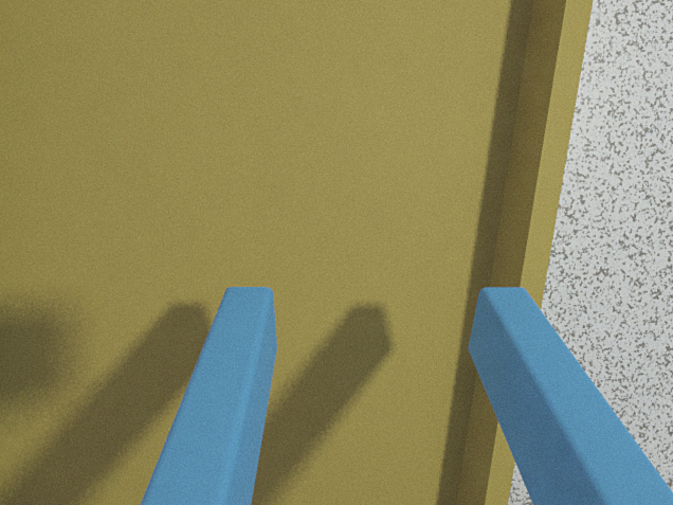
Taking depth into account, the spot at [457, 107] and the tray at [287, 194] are six centimetres apart.
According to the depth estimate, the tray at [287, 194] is thirteen centimetres from the camera.
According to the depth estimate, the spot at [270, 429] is fourteen centimetres from the camera.
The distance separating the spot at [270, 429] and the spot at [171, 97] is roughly eleven centimetres.
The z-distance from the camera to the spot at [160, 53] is thirteen centimetres.
